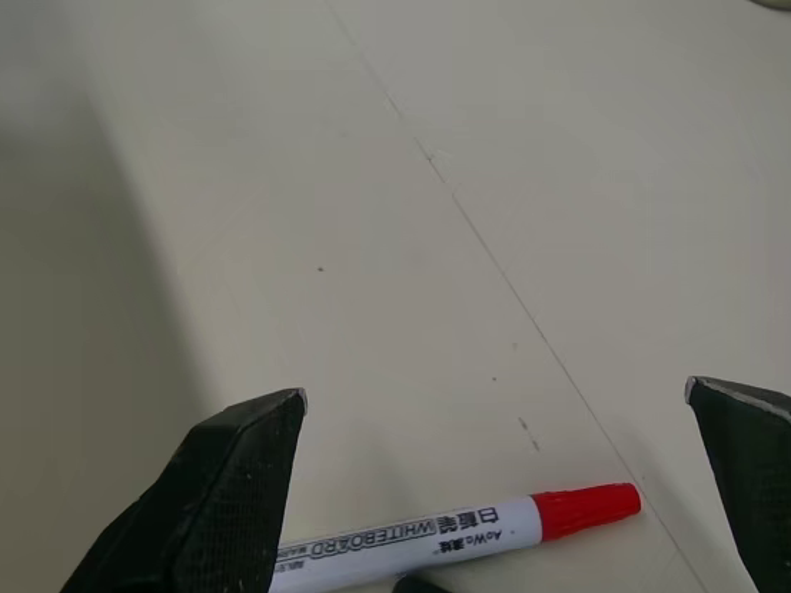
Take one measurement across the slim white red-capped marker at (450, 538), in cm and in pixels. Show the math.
True size ≈ 1.3 cm
Opposite edges: (445, 514), (456, 562)
Apparent size = sqrt((456 - 445)^2 + (562 - 514)^2) = 49 px
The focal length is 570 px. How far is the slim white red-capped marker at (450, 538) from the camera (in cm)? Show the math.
Distance = focal length * true size / apparent size = 570 * 1.3 / 49 = 15.1 cm
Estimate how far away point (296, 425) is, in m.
0.10
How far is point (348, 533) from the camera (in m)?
0.16
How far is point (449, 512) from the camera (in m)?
0.16
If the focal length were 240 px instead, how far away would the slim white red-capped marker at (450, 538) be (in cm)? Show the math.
Distance = focal length * true size / apparent size = 240 * 1.3 / 49 = 6.4 cm
